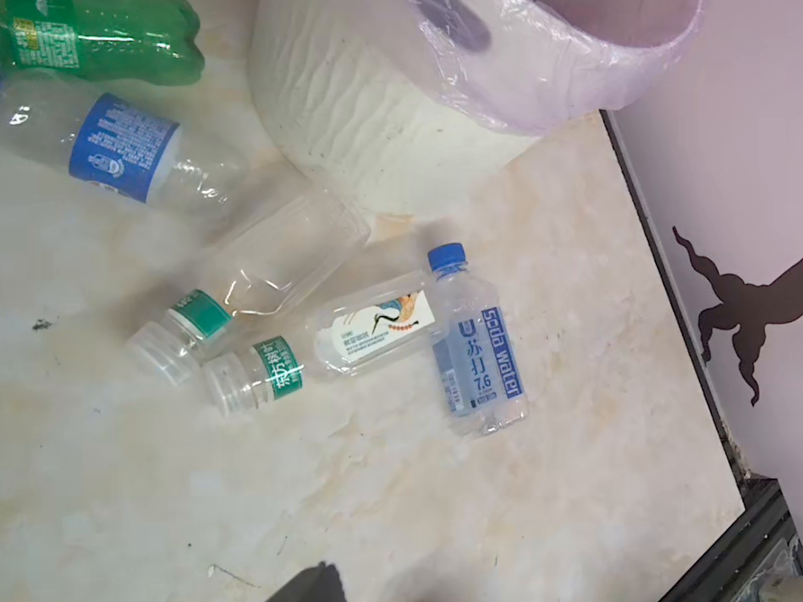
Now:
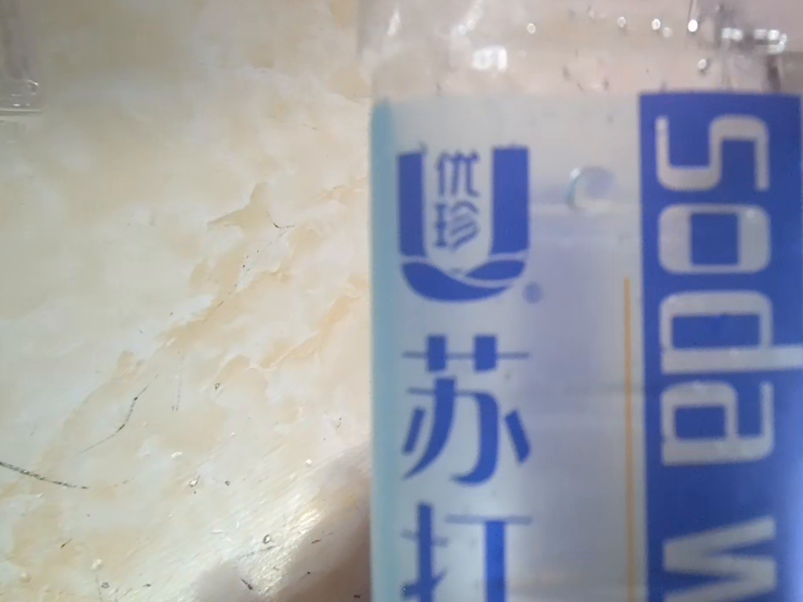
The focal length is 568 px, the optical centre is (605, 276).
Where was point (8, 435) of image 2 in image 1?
[230, 555]
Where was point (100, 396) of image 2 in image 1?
[270, 535]
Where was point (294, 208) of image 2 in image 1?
[371, 423]
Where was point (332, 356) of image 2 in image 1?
[389, 511]
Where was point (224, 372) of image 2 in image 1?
[330, 521]
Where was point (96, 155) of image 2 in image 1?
[279, 406]
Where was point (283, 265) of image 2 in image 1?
[364, 457]
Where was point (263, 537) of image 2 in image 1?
out of view
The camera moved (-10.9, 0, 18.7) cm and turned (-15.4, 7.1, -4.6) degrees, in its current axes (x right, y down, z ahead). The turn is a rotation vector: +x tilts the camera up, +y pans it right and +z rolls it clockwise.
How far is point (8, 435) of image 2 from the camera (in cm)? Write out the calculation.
Match in image 1: (230, 555)
Lens distortion: small, but non-square pixels can throw off triangulation
Depth ≈ 19.2 cm
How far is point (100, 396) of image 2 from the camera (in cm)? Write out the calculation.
Match in image 1: (270, 535)
Lens distortion: small, but non-square pixels can throw off triangulation
Depth ≈ 21.0 cm
